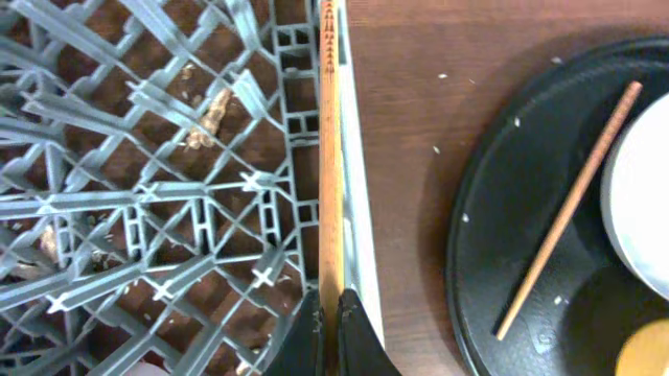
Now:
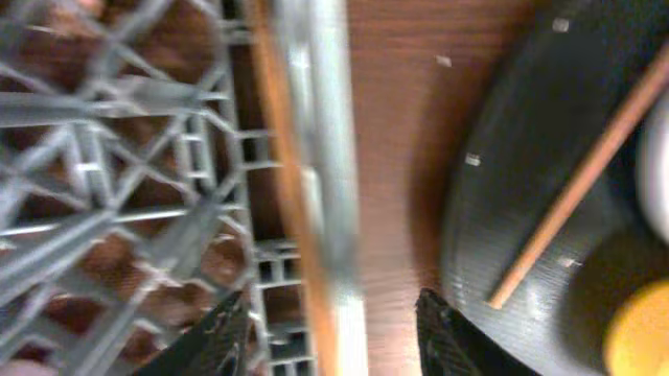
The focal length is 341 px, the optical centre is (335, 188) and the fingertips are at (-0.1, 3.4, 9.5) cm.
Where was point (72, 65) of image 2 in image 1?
[195, 163]
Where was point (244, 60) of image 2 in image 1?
[300, 156]
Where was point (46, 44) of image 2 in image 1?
[181, 152]
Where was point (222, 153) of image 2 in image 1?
[285, 216]
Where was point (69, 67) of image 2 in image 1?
[193, 165]
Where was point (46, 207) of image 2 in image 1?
[170, 254]
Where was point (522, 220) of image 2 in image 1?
[514, 264]
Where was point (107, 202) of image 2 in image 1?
[210, 249]
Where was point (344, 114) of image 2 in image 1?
[366, 187]
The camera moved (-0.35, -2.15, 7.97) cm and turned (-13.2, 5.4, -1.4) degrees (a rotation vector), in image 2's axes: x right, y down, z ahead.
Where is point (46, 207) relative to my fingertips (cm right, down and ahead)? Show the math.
In image 1: (170, 254)
Lens distortion: small
Corrected for the turn = (170, 254) rotated by (13.2, -5.4, 1.4) degrees = (131, 171)
Disparity in x = 131 - 46 = 85 px
Pixels from centre = 131 - 335 = -204 px
Depth = (focal length * move right - pixels from centre * move ahead) / disparity = (341 * (-0.35) - (-204) * 7.97) / 85 = (-119.35 - (-1625.88)) / 85 = 1506.53 / 85 = 17.7 cm
Right of the camera: about -15.2 cm
Down from the camera: about 1.0 cm
Offset = (right, down, depth) - fingertips = (-15.2, 1.0, 17.7) - (-0.1, 3.4, 9.5) = (-15.1, -2.4, 8.2) cm
Between the fingers? no
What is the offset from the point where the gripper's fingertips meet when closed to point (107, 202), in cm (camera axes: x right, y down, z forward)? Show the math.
In image 1: (210, 249)
Lens distortion: small
Corrected for the turn = (210, 249) rotated by (13.2, -5.4, 1.4) degrees = (173, 167)
Disparity in x = 173 - 107 = 66 px
Pixels from centre = 173 - 335 = -162 px
Depth = (focal length * move right - pixels from centre * move ahead) / disparity = (341 * (-0.35) - (-162) * 7.97) / 66 = (-119.35 - (-1291.14)) / 66 = 1171.79 / 66 = 17.8 cm
Right of the camera: about -12.1 cm
Down from the camera: about 0.7 cm
Offset = (right, down, depth) - fingertips = (-12.1, 0.7, 17.8) - (-0.1, 3.4, 9.5) = (-12.0, -2.7, 8.3) cm
Between the fingers? no
